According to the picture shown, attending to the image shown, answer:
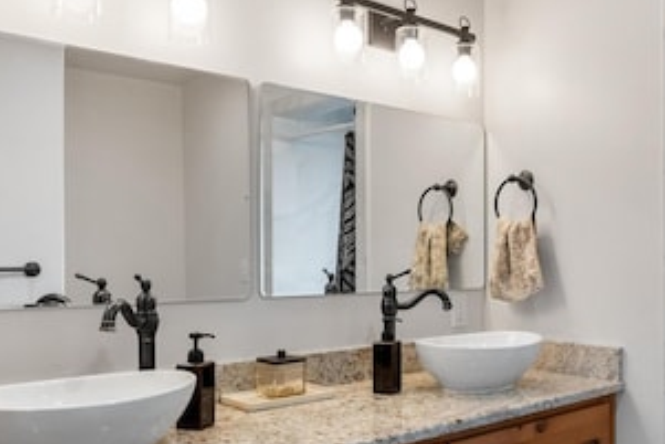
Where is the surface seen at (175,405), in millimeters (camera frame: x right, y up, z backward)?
(-291, -354, -1410)

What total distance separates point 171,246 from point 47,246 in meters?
0.30

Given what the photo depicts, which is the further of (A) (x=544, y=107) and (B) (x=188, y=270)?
(A) (x=544, y=107)

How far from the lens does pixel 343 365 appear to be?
227cm

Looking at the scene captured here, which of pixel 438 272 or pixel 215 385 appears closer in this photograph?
pixel 215 385

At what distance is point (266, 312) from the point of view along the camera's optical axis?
2165 mm

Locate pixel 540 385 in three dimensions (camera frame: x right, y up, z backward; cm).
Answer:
(66, -52, -213)

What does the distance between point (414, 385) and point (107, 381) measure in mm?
939

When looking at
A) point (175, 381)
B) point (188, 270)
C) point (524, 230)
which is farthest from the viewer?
point (524, 230)

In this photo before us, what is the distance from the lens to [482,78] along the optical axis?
8.90 ft

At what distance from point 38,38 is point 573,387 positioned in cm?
173

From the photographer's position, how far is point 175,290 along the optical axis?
199 cm

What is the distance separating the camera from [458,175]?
8.56ft

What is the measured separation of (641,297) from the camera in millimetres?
2100

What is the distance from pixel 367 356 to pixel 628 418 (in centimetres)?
87

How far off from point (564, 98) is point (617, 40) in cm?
26

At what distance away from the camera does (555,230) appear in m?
2.39

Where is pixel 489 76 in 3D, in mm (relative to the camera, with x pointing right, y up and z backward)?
(615, 564, -2695)

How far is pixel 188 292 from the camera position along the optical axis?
6.60ft

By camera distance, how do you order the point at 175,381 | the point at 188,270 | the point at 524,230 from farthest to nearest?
the point at 524,230 > the point at 188,270 > the point at 175,381

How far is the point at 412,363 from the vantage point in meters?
2.43

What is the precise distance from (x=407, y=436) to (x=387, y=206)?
3.25 ft

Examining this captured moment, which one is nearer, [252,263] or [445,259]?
[252,263]
